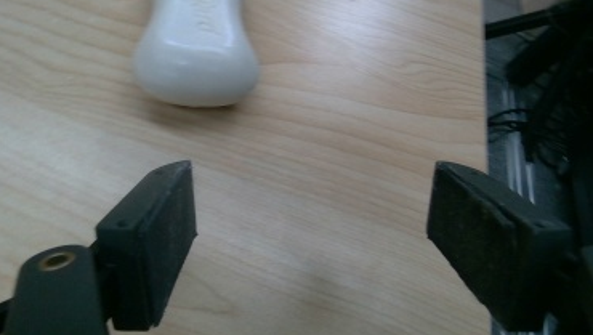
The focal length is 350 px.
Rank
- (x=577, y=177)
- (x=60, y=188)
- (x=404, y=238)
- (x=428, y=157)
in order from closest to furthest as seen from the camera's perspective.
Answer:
(x=60, y=188) → (x=404, y=238) → (x=428, y=157) → (x=577, y=177)

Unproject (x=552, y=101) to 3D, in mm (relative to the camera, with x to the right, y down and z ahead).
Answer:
(855, -220, 1187)

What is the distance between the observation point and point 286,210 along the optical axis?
0.464ft

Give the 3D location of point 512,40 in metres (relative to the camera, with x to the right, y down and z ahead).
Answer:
(0.899, -0.529, 1.472)

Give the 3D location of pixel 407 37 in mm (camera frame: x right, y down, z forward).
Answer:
(67, -79, 212)

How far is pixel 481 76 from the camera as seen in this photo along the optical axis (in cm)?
21.3

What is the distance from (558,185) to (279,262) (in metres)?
1.364

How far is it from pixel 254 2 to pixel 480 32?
0.493ft

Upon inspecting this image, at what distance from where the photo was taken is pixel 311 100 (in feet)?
0.563

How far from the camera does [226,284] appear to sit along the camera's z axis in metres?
0.123

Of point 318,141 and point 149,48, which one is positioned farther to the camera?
point 318,141

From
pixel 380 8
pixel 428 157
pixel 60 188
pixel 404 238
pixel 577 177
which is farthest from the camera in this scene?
pixel 577 177

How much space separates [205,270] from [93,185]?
0.175 ft

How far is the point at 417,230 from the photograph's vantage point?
0.497 feet

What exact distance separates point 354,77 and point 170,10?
0.315ft

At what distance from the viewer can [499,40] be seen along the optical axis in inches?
56.85

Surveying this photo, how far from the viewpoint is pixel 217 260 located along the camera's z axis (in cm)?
12.6

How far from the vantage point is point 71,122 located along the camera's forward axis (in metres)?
0.137

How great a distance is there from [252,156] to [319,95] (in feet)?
0.165

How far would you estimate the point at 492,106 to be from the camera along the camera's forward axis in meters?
1.280

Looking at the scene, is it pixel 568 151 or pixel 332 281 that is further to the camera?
pixel 568 151

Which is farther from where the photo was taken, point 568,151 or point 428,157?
point 568,151
